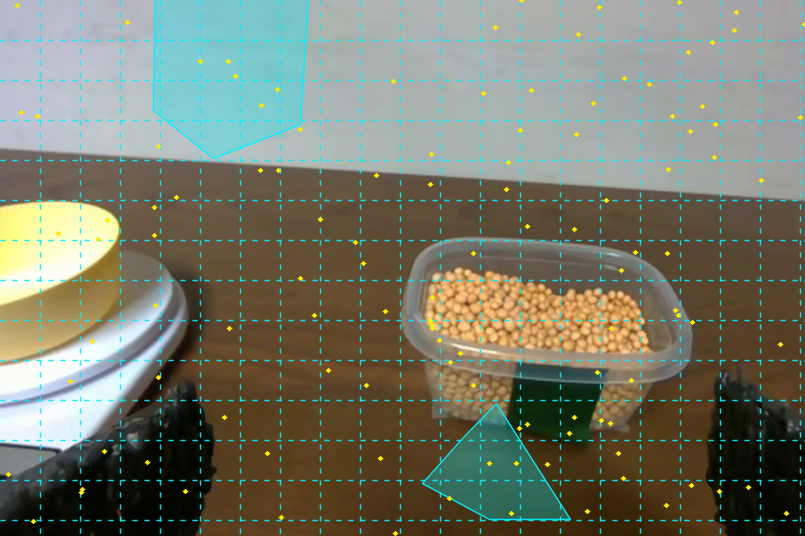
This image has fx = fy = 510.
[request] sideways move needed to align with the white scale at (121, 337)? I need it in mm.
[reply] Probably 196 millimetres left.
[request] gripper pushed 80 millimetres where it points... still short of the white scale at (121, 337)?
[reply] Yep
